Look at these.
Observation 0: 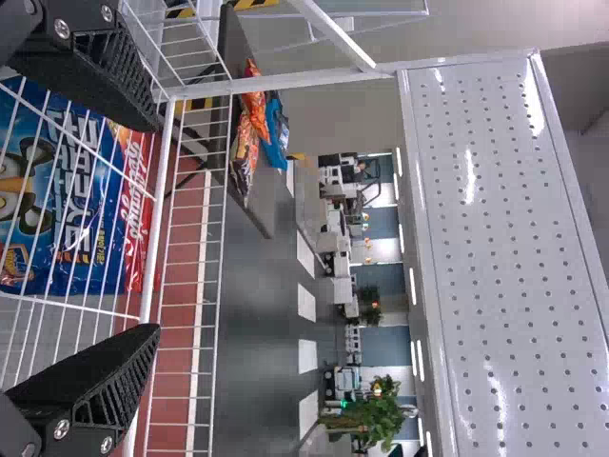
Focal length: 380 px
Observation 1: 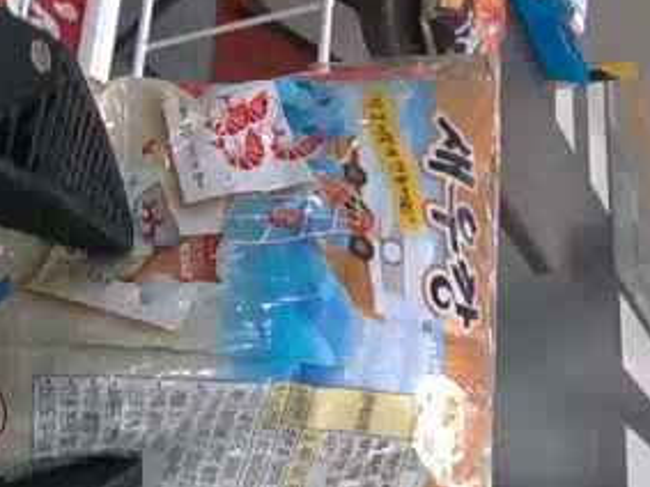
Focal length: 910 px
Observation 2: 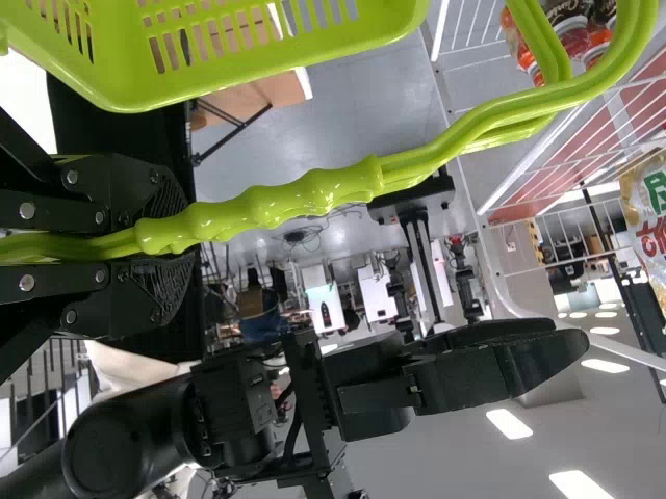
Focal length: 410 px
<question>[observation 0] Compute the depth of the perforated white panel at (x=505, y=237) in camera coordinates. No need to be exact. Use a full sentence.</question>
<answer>Seen from the camera, the perforated white panel at (x=505, y=237) lies at a depth of 43 cm.</answer>
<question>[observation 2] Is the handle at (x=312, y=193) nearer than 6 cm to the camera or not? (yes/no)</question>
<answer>no</answer>
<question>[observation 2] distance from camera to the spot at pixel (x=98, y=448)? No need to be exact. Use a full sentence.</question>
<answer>Relative to the camera, the spot at pixel (x=98, y=448) sits at a depth of 28 cm.</answer>
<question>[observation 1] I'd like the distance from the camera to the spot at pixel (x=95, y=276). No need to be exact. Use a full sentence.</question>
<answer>The scene depth at the spot at pixel (x=95, y=276) is 16 cm.</answer>
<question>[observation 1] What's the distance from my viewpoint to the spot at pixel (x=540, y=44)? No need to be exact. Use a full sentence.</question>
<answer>As far as I can tell, the spot at pixel (x=540, y=44) is 161 cm from the camera.</answer>
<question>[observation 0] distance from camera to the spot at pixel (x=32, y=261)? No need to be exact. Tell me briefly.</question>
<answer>The depth of the spot at pixel (x=32, y=261) is 42 cm.</answer>
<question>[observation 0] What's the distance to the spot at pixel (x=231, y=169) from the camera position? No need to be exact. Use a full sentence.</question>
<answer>From the lens, the spot at pixel (x=231, y=169) is about 127 cm away.</answer>
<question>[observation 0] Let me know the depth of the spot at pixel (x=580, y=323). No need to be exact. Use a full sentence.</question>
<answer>Relative to the camera, the spot at pixel (x=580, y=323) sits at a depth of 39 cm.</answer>
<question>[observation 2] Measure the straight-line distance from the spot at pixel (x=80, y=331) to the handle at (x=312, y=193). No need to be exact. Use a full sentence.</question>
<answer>The real-world distance between the spot at pixel (x=80, y=331) and the handle at (x=312, y=193) is approximately 10 cm.</answer>
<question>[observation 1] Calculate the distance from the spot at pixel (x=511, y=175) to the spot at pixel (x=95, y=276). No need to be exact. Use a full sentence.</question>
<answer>Measured in 3D, the distance from the spot at pixel (x=511, y=175) to the spot at pixel (x=95, y=276) is 128 cm.</answer>
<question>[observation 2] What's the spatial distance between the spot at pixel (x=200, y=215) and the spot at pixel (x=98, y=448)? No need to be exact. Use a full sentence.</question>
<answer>Going straight from the spot at pixel (x=200, y=215) to the spot at pixel (x=98, y=448) covers 23 cm.</answer>
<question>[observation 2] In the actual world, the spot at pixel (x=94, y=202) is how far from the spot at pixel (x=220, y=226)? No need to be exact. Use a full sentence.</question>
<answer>The real-world distance between the spot at pixel (x=94, y=202) and the spot at pixel (x=220, y=226) is approximately 5 cm.</answer>
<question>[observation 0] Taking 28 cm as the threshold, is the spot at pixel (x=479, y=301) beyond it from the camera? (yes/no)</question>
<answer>yes</answer>
